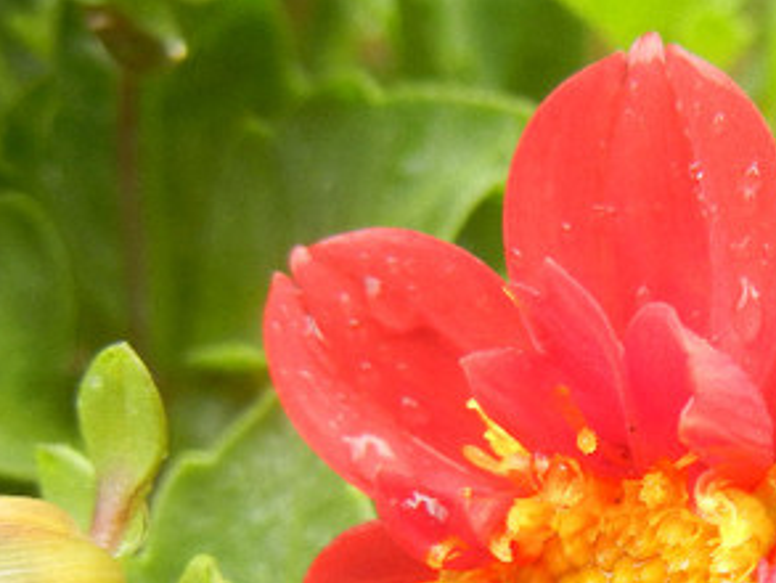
Input: Please work out how wide the green sepal at [120, 443] is. Tell me briefly.
Output: Best guess: 0.6cm.
Input: Next: overall length of the green sepal at [120, 443]. Answer in a sentence.
Output: I make the green sepal at [120, 443] about 1.6cm.
Input: What is the distance between the green sepal at [120, 443] and the red petal at [658, 200], measured point to point? Answer in a sentence.
Output: The distance is about 4.6cm.
Input: Distance of the red petal at [658, 200] from the lens? Tell me briefly.
Output: 19.5cm.
